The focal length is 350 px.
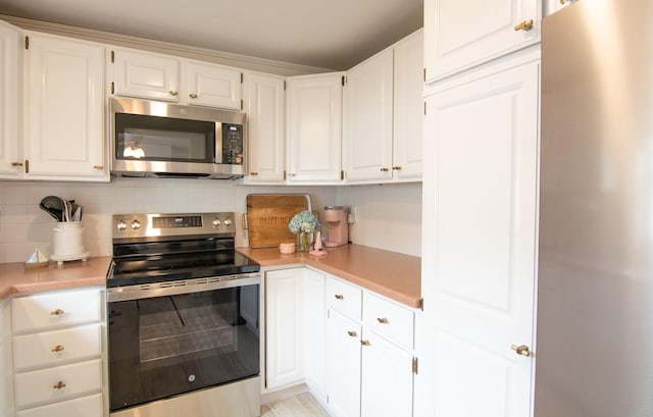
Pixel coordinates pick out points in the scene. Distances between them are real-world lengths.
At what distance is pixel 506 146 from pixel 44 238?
2.57 meters

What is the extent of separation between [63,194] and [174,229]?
0.69 metres

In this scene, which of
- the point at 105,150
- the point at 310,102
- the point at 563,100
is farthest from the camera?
the point at 310,102

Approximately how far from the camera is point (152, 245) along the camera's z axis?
2365mm

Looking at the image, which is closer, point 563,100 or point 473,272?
point 563,100

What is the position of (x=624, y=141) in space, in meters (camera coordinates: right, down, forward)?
(0.58, -0.13, 0.67)

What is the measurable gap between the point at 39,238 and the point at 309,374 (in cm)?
190

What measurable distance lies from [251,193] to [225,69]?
2.99ft

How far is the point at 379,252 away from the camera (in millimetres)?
2455

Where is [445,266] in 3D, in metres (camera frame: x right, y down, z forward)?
(0.42, 0.21, 1.22)

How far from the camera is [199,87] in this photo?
2.26 meters

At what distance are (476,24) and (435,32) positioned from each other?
0.20 m

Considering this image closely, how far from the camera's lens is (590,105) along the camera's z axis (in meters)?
0.73

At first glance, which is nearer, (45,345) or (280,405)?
(45,345)

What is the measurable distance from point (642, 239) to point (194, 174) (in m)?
2.26

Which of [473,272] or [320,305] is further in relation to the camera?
[320,305]

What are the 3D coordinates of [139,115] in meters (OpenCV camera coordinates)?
(-1.10, -0.55, 2.04)

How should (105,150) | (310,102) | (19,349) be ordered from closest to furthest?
(19,349)
(105,150)
(310,102)

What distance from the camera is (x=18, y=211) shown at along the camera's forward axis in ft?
6.90

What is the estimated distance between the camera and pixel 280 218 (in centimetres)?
279

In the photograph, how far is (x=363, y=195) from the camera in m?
2.81

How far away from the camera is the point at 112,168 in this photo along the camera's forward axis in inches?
78.9

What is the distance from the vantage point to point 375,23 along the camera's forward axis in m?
2.15
